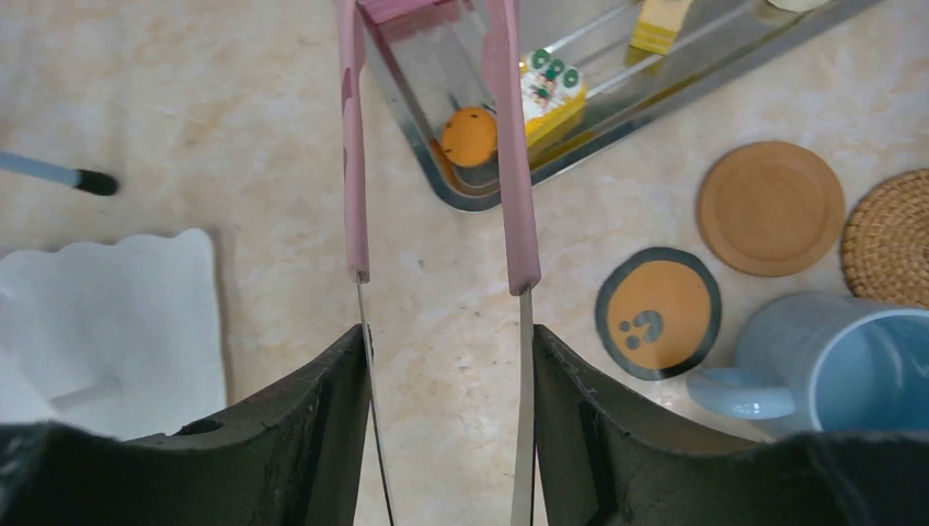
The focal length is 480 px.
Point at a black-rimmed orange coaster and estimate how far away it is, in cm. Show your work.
Location: (660, 301)
Edges: (606, 349), (712, 278)
Apparent size = sqrt((712 - 606)^2 + (349 - 278)^2) = 128 px
Real size ≈ 8.6 cm
Distance = focal length * real size / apparent size = 480 * 8.6 / 128 = 32.2 cm
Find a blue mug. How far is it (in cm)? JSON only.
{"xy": [869, 369], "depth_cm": 29.9}
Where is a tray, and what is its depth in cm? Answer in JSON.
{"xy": [740, 32], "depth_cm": 32.4}
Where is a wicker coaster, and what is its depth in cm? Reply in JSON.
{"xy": [885, 238], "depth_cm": 30.1}
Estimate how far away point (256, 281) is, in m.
0.378
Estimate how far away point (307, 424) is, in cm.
7.9
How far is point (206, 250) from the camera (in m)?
0.361
